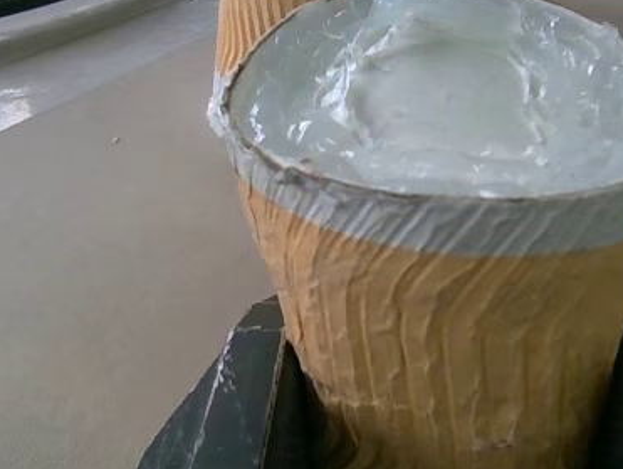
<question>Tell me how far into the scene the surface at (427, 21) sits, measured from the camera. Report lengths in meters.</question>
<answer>0.086</answer>
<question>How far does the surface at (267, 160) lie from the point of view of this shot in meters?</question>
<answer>0.065</answer>
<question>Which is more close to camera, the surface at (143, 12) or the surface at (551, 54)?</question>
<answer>surface at (551, 54)</answer>
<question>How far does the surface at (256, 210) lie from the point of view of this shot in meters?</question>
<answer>0.069</answer>
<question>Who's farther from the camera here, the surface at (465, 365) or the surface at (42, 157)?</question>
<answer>surface at (42, 157)</answer>
